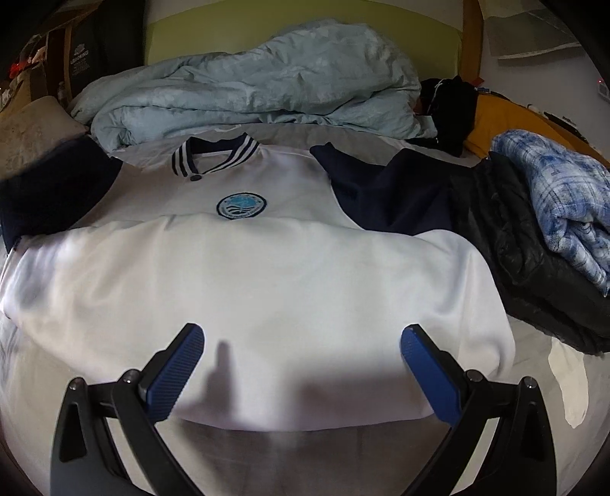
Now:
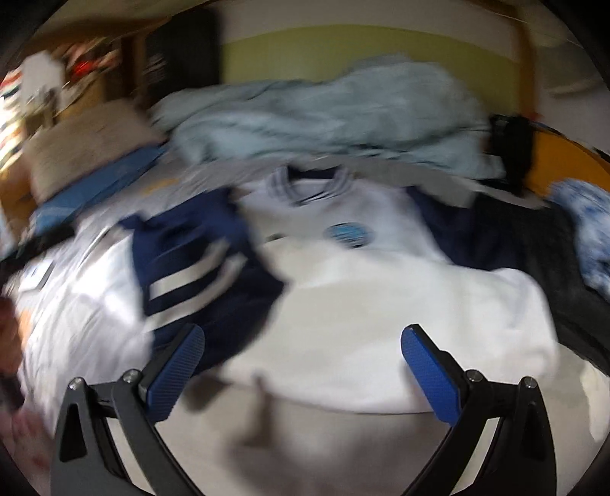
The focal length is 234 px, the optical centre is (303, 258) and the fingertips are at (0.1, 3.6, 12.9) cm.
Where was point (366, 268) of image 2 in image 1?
[244, 242]
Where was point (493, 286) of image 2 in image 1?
[417, 254]
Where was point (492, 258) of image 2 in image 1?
[418, 219]
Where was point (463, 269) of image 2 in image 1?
[375, 234]
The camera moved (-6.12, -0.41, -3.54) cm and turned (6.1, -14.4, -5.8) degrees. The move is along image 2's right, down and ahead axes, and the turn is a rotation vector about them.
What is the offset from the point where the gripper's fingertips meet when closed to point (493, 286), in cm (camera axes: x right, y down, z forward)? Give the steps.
Same point in image 1: (417, 254)
Lens distortion: too large to triangulate
Depth ≈ 16.5 cm
Right of the camera ≈ 17.9 cm
Down from the camera ≈ 2.6 cm
From the fingertips = (right, down, depth) - fingertips = (17.9, 2.6, 16.5) - (0.1, 3.6, 12.9) = (17.8, -1.0, 3.6) cm
Between the fingers? no
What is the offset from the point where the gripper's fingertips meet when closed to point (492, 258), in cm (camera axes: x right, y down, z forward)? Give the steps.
Same point in image 1: (418, 219)
Lens distortion: too large to triangulate
Depth ≈ 21.8 cm
Right of the camera ≈ 23.3 cm
Down from the camera ≈ 0.0 cm
From the fingertips = (right, down, depth) - fingertips = (23.3, 0.0, 21.8) - (0.1, 3.6, 12.9) = (23.2, -3.6, 8.9) cm
Between the fingers? no
